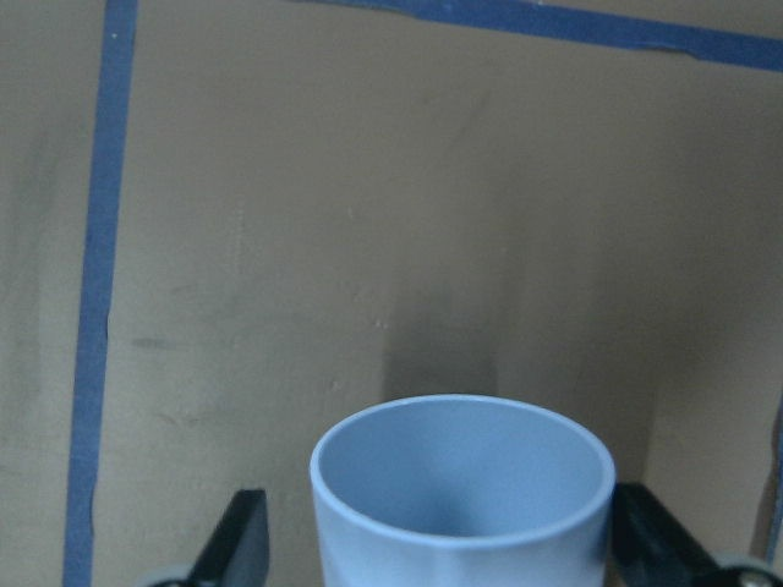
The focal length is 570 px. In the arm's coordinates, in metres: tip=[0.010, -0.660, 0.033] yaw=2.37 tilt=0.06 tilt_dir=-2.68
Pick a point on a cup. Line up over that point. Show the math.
Cup: at (463, 489)
Spot straight below the gripper: (436, 499)
Error right in the picture ≈ 0.011 m
Error up in the picture ≈ -0.005 m
Picture right, in the arm's axes = (cos(yaw), sin(yaw)) = (cos(2.37), sin(2.37)) = (-0.717, 0.697)
Picture up, in the arm's axes = (-sin(yaw), cos(yaw)) = (-0.697, -0.717)
Move = error right * picture right + error up * picture up = 0.011 * (-0.717, 0.697) + (-0.005) * (-0.697, -0.717) = (-0.004, 0.011) m
Target = tip + move = (0.010, -0.660) + (-0.004, 0.011) = (0.006, -0.649) m
Length of the move = sqrt((-0.004)^2 + 0.011^2) = 0.012 m
Lined up before the move (within 0.02 m)? 0.012 < 0.02, so yes
